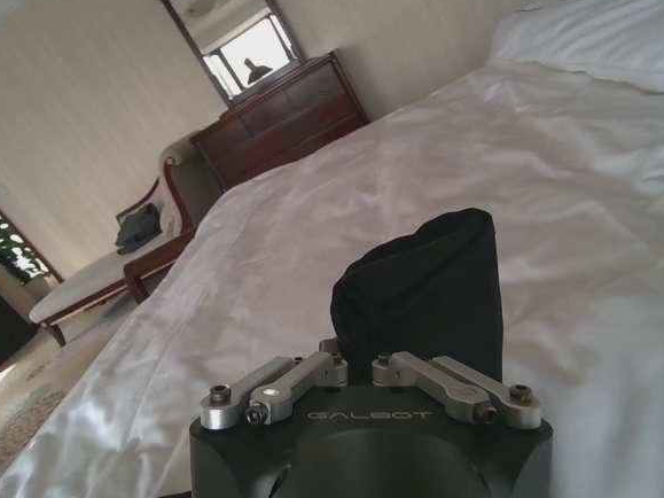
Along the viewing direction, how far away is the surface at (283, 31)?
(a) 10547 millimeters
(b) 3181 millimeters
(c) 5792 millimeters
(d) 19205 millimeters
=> b
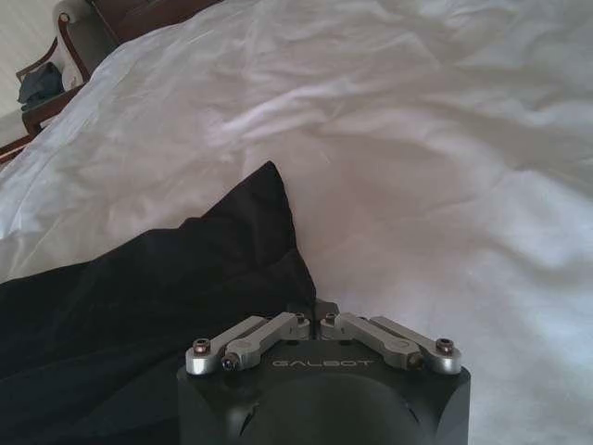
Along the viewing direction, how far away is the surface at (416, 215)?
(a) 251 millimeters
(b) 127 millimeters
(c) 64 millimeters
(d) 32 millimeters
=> a
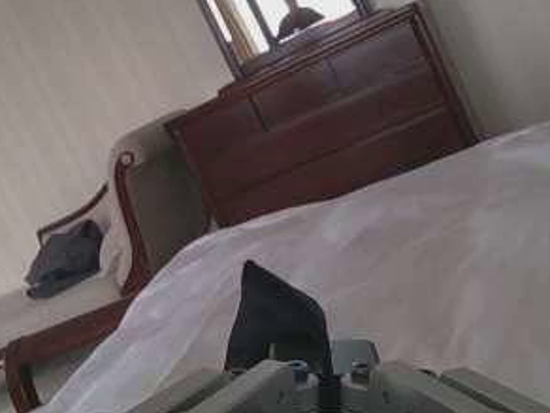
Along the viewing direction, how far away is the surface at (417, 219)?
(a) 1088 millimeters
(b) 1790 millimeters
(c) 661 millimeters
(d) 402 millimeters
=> a
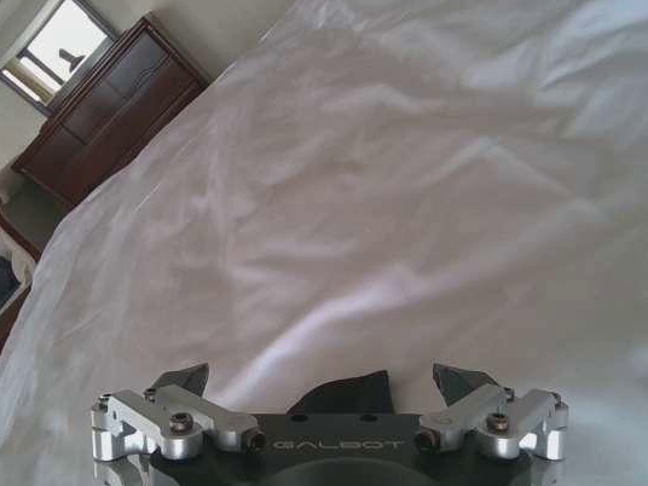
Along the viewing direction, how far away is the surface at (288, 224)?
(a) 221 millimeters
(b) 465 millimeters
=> b
